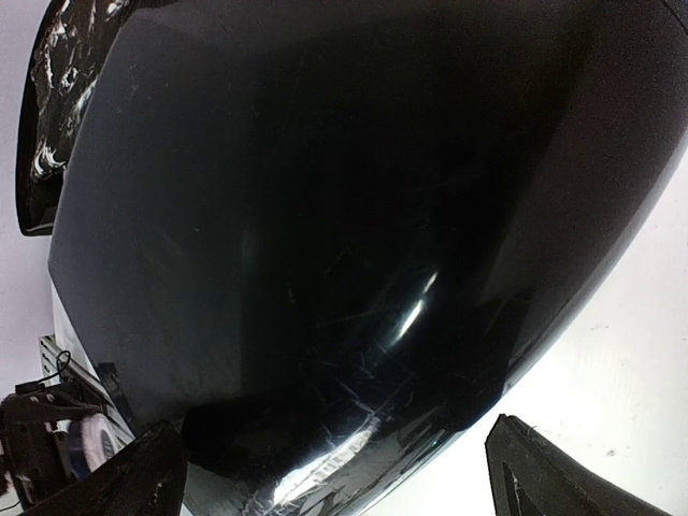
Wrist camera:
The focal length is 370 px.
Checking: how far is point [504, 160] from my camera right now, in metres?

0.083m

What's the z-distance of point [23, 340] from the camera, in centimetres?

56.0cm

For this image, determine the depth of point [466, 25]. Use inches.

3.3in

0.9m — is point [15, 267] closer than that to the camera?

yep

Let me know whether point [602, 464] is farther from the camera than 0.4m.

nope

